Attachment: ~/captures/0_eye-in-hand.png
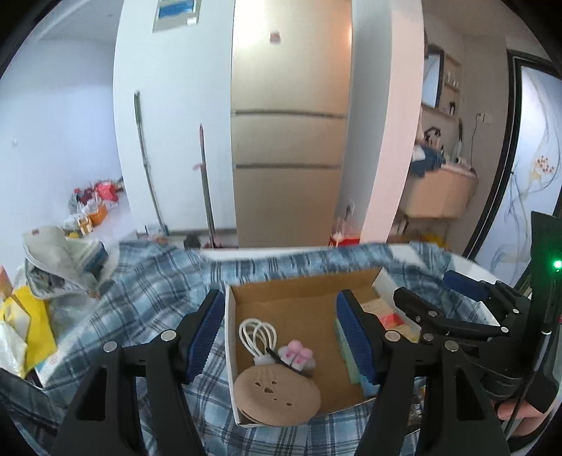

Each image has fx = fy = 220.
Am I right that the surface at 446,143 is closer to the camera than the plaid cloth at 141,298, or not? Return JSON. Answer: {"answer": false}
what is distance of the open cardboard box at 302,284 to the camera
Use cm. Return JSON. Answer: {"answer_cm": 30.3}
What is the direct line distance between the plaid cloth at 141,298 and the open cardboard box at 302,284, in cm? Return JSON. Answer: {"answer_cm": 24.1}
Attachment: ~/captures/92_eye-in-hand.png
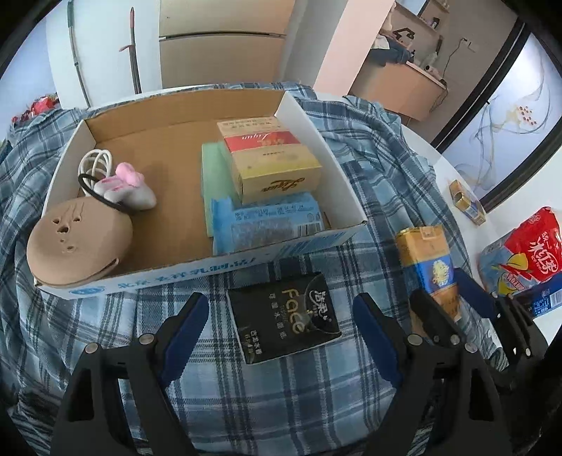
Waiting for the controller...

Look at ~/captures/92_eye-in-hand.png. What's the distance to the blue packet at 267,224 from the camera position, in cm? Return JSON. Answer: {"answer_cm": 13.4}
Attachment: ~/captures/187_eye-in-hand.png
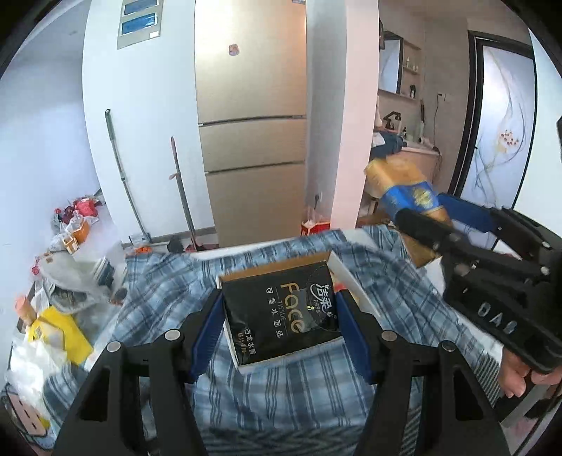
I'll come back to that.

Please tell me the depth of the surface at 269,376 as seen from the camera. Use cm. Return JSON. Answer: {"answer_cm": 27.6}
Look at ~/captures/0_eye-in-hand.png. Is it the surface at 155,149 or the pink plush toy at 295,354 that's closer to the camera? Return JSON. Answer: {"answer": "pink plush toy at 295,354"}
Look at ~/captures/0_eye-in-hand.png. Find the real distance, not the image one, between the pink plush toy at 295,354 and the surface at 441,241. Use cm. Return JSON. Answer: {"answer_cm": 224.7}
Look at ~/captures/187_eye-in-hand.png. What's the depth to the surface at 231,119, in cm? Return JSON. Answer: {"answer_cm": 87.0}
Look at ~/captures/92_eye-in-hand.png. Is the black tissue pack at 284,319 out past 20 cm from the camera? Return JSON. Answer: {"answer": false}
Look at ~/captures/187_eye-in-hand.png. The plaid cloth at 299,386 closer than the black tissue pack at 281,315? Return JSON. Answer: {"answer": false}
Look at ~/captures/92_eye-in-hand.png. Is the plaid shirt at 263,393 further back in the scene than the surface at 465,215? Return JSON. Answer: {"answer": false}
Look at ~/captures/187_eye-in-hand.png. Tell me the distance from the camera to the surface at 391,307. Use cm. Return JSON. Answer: {"answer_cm": 36.9}
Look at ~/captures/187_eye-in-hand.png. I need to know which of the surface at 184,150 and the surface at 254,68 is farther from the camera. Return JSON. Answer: {"answer": "surface at 184,150"}
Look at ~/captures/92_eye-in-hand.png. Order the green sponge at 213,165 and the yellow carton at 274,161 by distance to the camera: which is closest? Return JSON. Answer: {"answer": "yellow carton"}
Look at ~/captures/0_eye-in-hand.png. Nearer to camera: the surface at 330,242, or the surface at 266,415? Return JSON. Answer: {"answer": "surface at 266,415"}
